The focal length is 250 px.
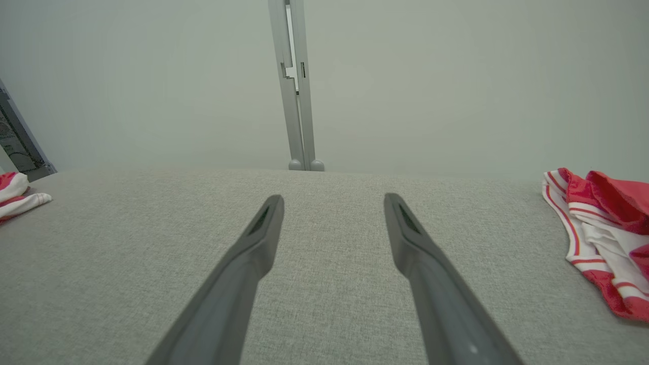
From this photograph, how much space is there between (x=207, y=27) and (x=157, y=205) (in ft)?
1.637

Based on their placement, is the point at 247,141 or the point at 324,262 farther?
the point at 247,141

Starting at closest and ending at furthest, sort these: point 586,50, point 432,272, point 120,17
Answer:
point 432,272, point 586,50, point 120,17

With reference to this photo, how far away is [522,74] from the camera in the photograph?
1.763 feet

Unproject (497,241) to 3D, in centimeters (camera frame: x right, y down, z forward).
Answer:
(16.6, 5.8, 23.7)

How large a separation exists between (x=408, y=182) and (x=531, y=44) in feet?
1.487

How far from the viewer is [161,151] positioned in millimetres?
803

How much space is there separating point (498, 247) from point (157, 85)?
0.851 meters

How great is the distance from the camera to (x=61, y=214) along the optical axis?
0.318 m

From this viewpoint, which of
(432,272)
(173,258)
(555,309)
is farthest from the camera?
(173,258)

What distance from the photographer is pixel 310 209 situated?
0.975 feet

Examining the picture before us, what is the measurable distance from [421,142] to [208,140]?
0.615 metres

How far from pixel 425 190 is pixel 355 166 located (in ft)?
1.288

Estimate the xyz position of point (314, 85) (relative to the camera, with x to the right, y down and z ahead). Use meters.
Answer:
(-0.024, -0.242, 0.628)

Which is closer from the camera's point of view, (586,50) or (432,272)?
(432,272)

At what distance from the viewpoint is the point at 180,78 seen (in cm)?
67.3

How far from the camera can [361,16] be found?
0.536m

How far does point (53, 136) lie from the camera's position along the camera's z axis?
0.839 meters

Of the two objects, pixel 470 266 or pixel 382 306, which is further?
pixel 470 266

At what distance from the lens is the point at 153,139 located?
0.784 m

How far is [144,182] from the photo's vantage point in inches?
15.33

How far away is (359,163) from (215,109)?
43.5cm

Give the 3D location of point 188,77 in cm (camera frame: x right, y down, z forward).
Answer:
(-36.7, -28.3, 66.8)
